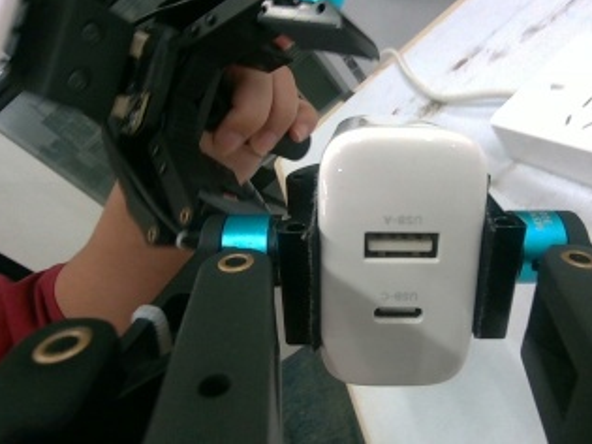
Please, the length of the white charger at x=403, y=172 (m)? Somewhere around 0.057 m.
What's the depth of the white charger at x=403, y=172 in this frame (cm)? It's roughly 8.1 cm from the lens.
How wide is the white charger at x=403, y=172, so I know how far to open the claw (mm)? Around 32 mm across.
